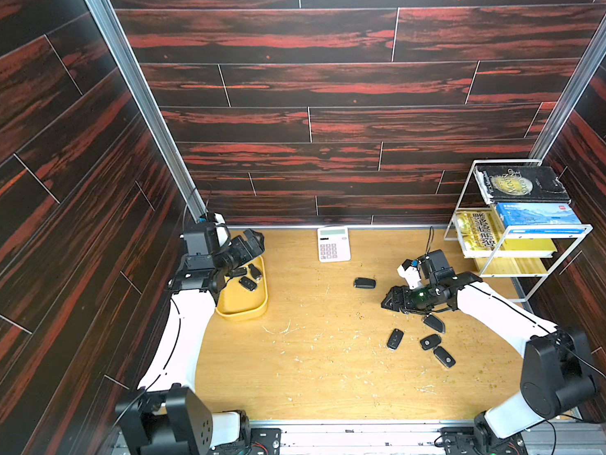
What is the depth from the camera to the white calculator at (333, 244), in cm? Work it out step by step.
Opposite edges: (331, 226), (335, 262)
Physical size ≈ 14.6 cm
Size in the image = sqrt((335 - 331)^2 + (262 - 226)^2) = 36 px
Focal length ≈ 300 px
Depth = focal length * physical size / size in the image = 300 * 14.6 / 36 = 121.7 cm
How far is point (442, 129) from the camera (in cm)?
93.1
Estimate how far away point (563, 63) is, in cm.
80.0
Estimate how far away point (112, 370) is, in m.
0.746
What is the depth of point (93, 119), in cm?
69.0
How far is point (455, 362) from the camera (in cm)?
87.9
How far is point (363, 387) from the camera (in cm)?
84.3
